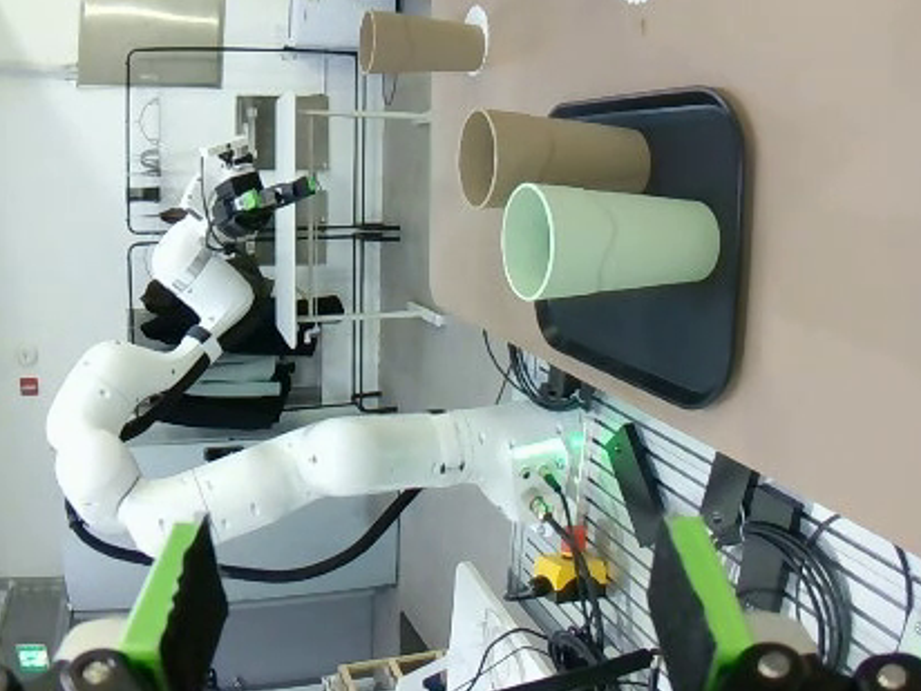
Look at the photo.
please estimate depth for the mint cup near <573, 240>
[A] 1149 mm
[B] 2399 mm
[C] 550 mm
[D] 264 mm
[C]
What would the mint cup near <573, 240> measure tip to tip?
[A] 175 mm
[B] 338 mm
[A]
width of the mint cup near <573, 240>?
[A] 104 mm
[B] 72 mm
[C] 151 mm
[B]
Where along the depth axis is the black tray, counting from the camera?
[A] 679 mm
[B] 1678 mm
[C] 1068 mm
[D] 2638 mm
[A]
